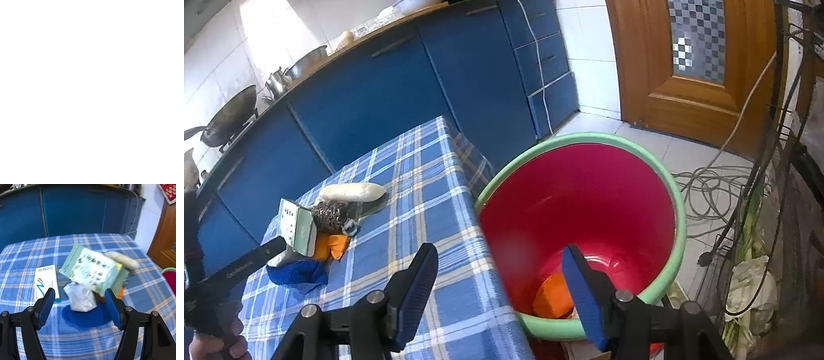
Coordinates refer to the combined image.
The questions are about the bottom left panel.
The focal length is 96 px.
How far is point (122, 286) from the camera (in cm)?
19.3
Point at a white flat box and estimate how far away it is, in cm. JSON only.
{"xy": [46, 281], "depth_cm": 18.5}
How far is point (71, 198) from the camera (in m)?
0.459
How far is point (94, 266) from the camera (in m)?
0.146
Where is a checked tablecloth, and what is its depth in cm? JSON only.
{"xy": [13, 267], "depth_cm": 23.8}
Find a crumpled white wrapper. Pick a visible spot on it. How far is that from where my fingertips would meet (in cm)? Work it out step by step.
Where the fingertips would meet: pixel (80, 289), depth ≈ 13.1 cm
Crumpled white wrapper: pixel (81, 298), depth ≈ 11.7 cm
Ahead = object depth − fingertip depth = 11.7 − 13.1 = -1.4 cm
Right of the fingertips ≈ 0.1 cm
Down from the fingertips ≈ 0.8 cm
Distance = √(ahead² + right² + down²) = √((-1.4)² + 0.1² + 0.8²) = 1.6 cm
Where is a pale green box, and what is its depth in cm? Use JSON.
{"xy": [93, 270], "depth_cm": 14.5}
